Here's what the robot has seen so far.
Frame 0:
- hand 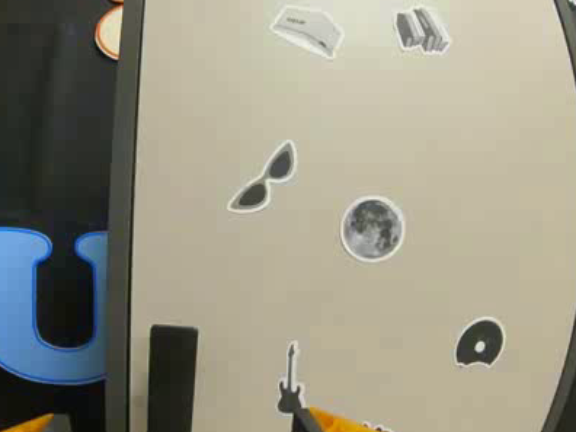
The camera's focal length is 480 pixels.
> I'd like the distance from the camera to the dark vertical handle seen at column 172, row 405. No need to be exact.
About 32 centimeters.
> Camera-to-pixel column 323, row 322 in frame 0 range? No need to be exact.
About 33 centimeters.
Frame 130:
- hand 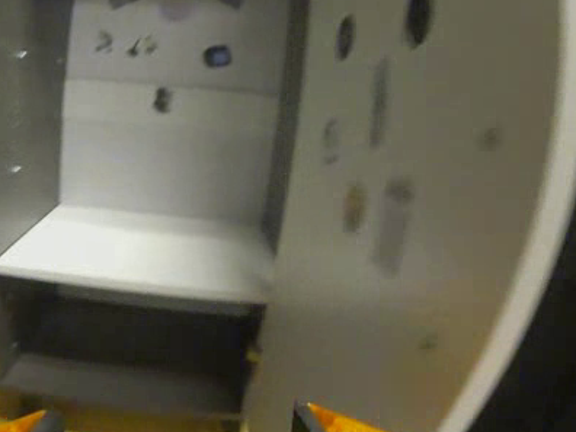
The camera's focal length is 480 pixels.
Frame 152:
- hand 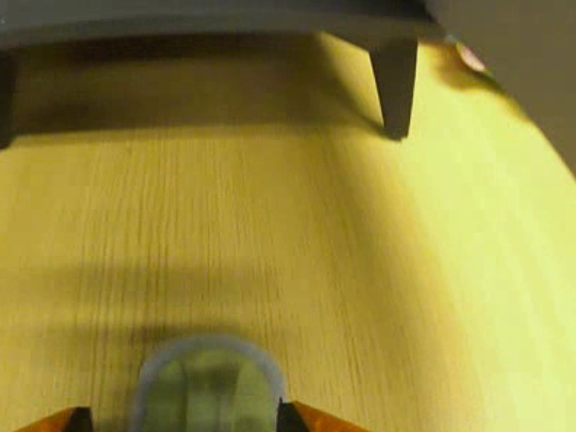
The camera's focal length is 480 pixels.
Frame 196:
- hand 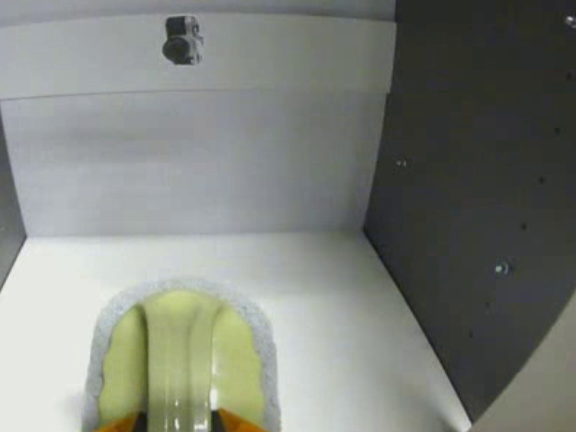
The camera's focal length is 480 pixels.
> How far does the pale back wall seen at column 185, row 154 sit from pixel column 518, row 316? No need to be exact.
About 30 centimeters.
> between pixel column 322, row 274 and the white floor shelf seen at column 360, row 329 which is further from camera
Pixel column 322, row 274.
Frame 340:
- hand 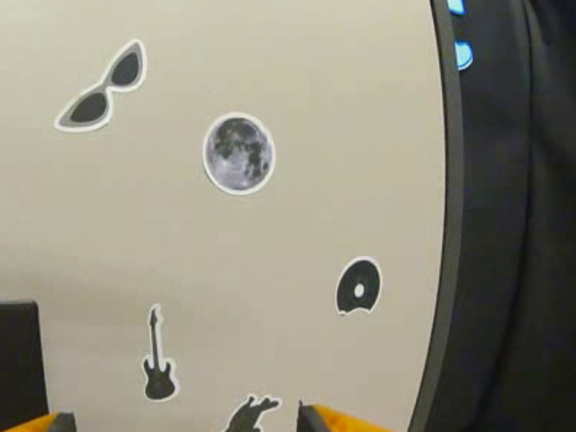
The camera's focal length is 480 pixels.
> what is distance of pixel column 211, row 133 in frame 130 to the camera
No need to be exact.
About 75 centimeters.
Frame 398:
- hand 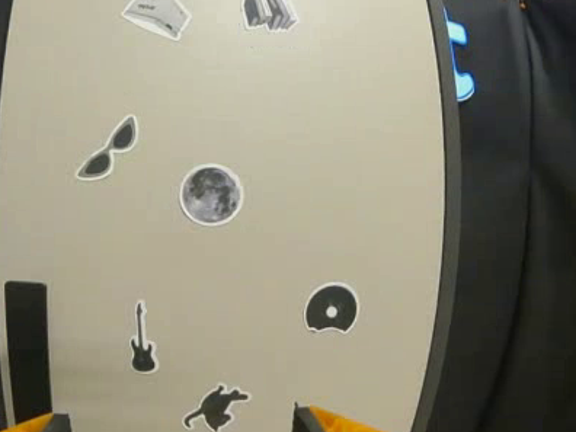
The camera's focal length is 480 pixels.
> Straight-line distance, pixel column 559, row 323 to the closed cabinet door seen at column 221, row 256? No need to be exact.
About 93 centimeters.
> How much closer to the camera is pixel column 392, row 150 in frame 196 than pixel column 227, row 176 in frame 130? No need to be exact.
36 centimeters.
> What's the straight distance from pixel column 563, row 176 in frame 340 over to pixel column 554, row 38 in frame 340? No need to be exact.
About 38 centimeters.
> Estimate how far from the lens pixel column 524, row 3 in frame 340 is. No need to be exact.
About 102 centimeters.
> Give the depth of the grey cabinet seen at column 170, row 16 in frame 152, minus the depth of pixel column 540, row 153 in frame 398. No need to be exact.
-79 centimeters.
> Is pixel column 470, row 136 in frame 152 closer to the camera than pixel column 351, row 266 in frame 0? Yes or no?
No.
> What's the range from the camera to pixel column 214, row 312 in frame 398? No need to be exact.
About 38 centimeters.
